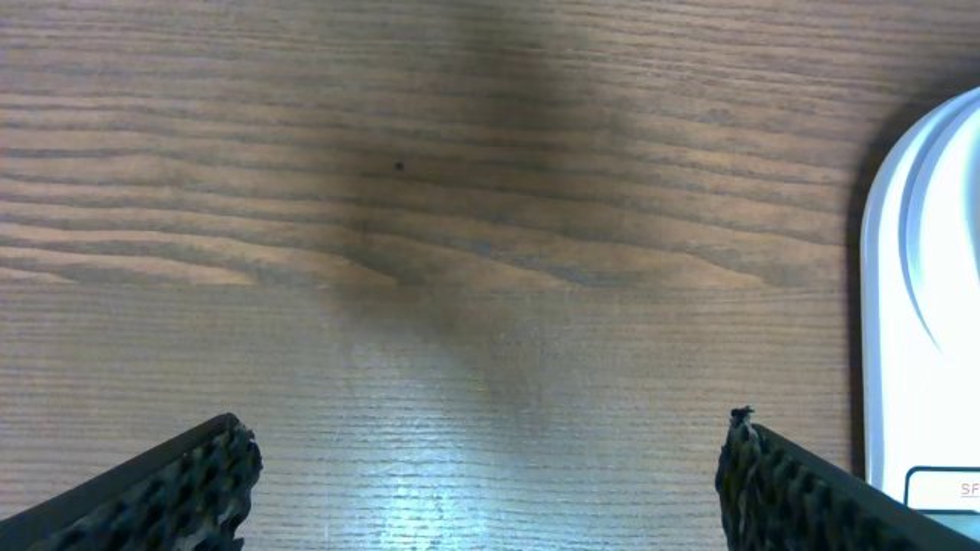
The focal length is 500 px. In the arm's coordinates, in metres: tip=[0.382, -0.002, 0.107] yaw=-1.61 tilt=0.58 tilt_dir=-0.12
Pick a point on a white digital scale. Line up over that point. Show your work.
White digital scale: pixel (921, 231)
Going straight down, the gripper lands at: (475, 388)
Offset right in the picture: about 0.173 m
Offset up in the picture: about 0.065 m
Picture right, in the arm's axes = (cos(yaw), sin(yaw)) = (cos(-1.61), sin(-1.61)) = (-0.039, -0.999)
Picture up, in the arm's axes = (-sin(yaw), cos(yaw)) = (0.999, -0.039)
Move = offset right * picture right + offset up * picture up = 0.173 * (-0.039, -0.999) + 0.065 * (0.999, -0.039) = (0.058, -0.175) m
Goal = tip + move = (0.382, -0.002) + (0.058, -0.175) = (0.440, -0.177) m
Length of the move = sqrt(0.058^2 + (-0.175)^2) = 0.184 m
Already lined up (within 0.02 m)? 0.184 >= 0.02, so no
